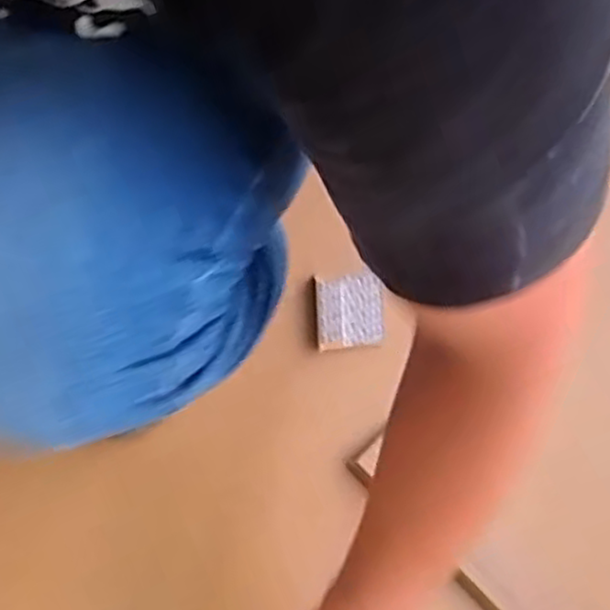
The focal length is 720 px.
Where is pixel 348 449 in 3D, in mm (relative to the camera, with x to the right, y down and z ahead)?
(40, 140, 684)

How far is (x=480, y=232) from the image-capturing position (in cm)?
26.3

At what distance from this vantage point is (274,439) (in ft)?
2.241

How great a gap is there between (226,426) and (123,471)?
0.105m

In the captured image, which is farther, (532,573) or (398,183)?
(532,573)

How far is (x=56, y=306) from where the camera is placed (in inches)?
8.99

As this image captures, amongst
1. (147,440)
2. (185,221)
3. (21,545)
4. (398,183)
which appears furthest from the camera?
(147,440)

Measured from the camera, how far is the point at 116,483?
2.104 feet

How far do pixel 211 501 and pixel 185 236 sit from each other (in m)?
0.445

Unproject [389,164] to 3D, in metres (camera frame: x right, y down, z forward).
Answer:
(0.026, -0.043, 0.235)

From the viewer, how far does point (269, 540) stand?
2.136 ft

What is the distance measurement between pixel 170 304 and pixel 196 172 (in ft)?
0.169

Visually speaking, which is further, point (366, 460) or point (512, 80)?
point (366, 460)

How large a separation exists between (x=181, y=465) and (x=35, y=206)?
1.558 ft

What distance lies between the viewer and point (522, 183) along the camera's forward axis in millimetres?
252

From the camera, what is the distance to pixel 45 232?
22.4 centimetres

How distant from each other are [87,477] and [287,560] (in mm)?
201

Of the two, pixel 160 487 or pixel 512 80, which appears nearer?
pixel 512 80

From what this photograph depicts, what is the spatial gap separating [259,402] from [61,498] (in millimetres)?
205

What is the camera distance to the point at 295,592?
0.634 metres

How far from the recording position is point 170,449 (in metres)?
0.662

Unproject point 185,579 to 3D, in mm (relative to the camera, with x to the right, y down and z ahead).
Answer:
(-109, 249, 622)

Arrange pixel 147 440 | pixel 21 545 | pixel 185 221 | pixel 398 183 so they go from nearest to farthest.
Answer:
1. pixel 398 183
2. pixel 185 221
3. pixel 21 545
4. pixel 147 440
